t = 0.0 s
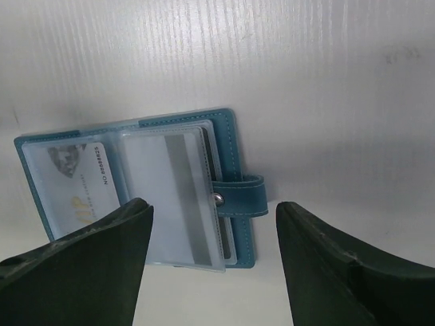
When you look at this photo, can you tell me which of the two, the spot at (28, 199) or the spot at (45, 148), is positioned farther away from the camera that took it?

The spot at (28, 199).

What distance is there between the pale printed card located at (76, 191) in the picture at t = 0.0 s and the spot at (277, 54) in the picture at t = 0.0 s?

15.1 centimeters.

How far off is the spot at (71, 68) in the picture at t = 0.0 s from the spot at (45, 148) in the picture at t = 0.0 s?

5.5 centimeters.

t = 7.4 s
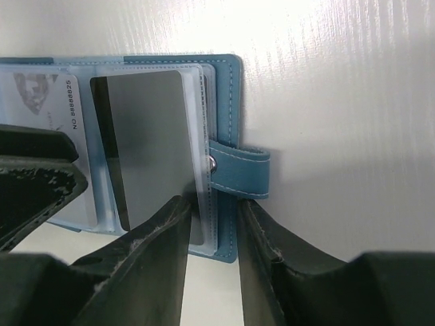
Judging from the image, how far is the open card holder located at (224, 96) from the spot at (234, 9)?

3.6 centimeters.

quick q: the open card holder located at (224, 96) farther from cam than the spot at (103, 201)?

No.

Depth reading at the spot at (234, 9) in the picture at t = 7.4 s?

13.2 centimeters.

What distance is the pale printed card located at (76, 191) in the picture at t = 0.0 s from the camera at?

20.6 centimeters.

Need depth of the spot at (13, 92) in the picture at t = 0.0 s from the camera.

20.9 centimeters.

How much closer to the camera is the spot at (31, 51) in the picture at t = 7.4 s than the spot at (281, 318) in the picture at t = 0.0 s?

3.5 centimeters.

